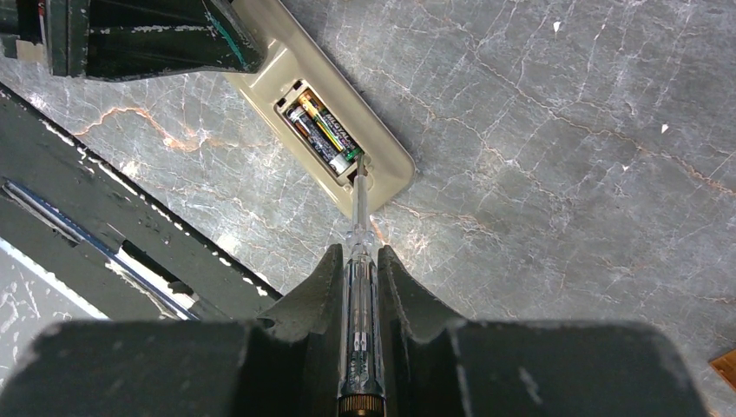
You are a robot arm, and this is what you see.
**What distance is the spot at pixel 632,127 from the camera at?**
184 mm

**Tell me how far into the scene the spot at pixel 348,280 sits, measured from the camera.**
122 mm

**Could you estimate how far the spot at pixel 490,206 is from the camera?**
211 mm

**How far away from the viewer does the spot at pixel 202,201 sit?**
252 mm

